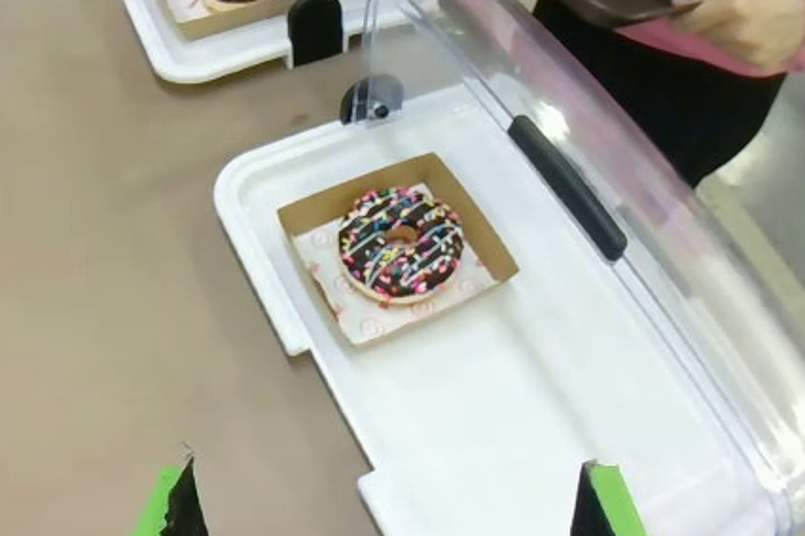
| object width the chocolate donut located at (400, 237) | 9.2 cm |
